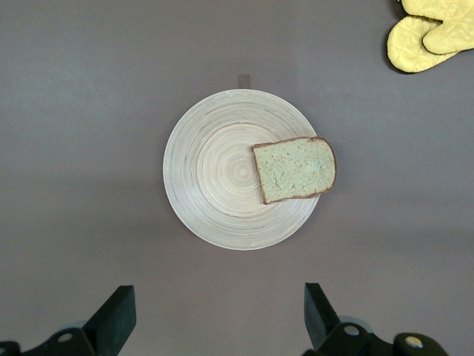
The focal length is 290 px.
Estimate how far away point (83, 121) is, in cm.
55.9
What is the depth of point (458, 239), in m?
0.578
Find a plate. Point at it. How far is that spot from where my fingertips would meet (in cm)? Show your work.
Where the fingertips would meet: pixel (221, 289), depth ≈ 16.4 cm
Plate: pixel (215, 185), depth ≈ 56.8 cm
Ahead = object depth − fingertip depth = 56.8 − 16.4 = 40.4 cm
Right of the fingertips ≈ -3.7 cm
Down from the fingertips ≈ -5.3 cm
Straight-line distance = √(ahead² + right² + down²) = √(40.4² + (-3.7)² + (-5.3)²) = 40.9 cm
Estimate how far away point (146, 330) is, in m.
0.629
